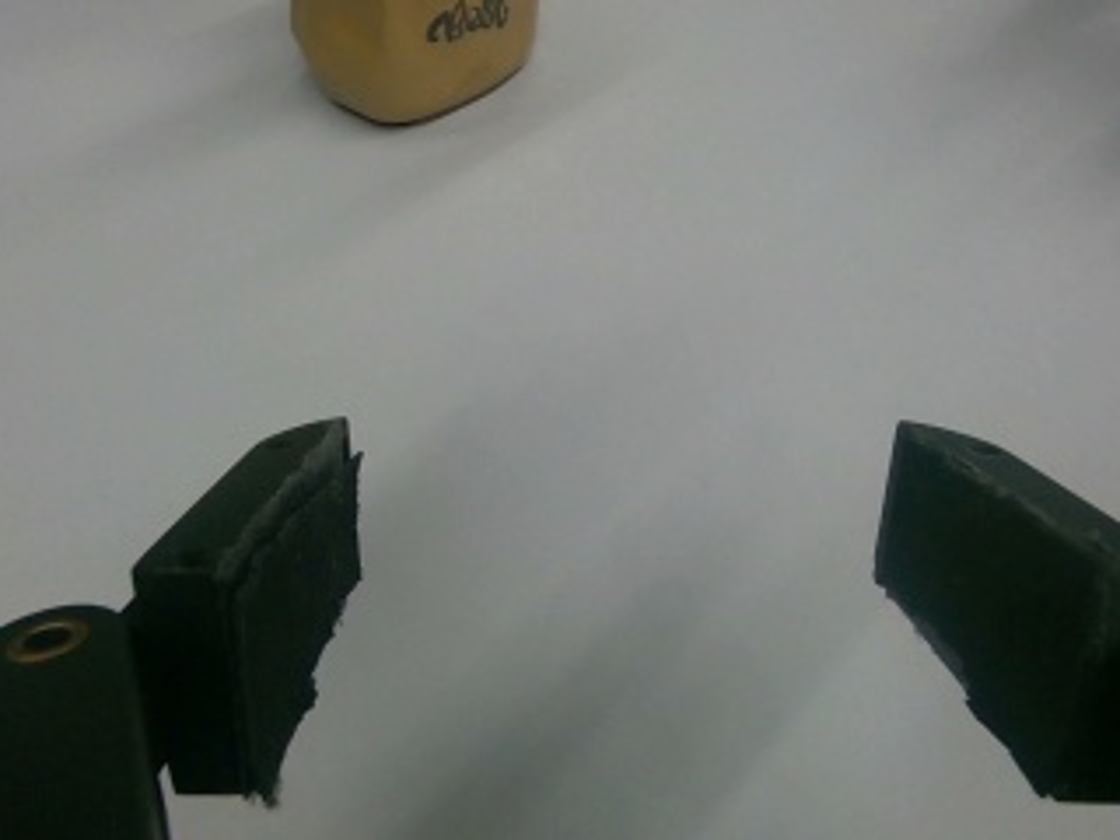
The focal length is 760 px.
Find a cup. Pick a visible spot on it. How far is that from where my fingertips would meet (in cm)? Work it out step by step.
Where the fingertips would meet: pixel (618, 470), depth ≈ 11.4 cm
Cup: pixel (414, 54), depth ≈ 23.7 cm
Forward = object depth - fingertip depth = 23.7 - 11.4 = 12.3 cm
Right of the fingertips ≈ -5.3 cm
Down from the fingertips ≈ -12.2 cm
Distance = sqrt(forward^2 + right^2 + down^2) = sqrt(12.3^2 + (-5.3)^2 + (-12.2)^2) = 18.1 cm
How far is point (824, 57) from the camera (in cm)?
29.0
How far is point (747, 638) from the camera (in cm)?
17.1
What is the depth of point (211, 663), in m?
0.067
